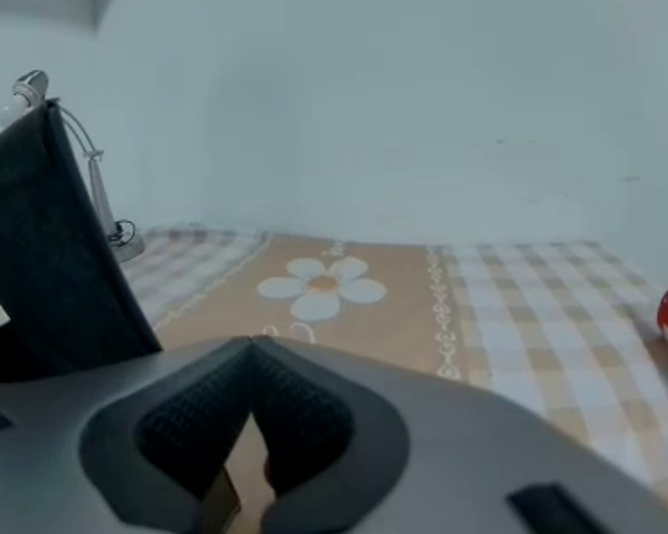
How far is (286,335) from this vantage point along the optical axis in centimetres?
29.7

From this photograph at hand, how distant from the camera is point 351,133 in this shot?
467mm

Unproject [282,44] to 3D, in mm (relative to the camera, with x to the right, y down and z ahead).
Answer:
(-73, -426, 406)

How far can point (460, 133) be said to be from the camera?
43.5 cm

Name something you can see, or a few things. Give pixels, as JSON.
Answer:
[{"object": "lid panel", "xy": [43, 241]}]

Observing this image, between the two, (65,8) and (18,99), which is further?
(65,8)

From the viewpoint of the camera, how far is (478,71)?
1.255 feet

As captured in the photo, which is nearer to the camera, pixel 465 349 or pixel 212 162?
pixel 465 349

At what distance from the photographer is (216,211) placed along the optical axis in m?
0.594

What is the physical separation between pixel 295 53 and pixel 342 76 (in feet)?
0.348

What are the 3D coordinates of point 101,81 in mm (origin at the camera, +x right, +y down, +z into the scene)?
(-696, -559, 493)

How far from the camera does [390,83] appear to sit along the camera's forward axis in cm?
41.6

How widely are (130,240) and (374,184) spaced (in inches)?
21.37

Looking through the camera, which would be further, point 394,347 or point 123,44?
point 123,44

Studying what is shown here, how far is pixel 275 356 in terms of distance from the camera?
96mm

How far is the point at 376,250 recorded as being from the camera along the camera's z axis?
50.7 centimetres

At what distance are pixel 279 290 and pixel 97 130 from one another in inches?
30.75

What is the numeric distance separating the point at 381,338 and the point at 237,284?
0.224 m
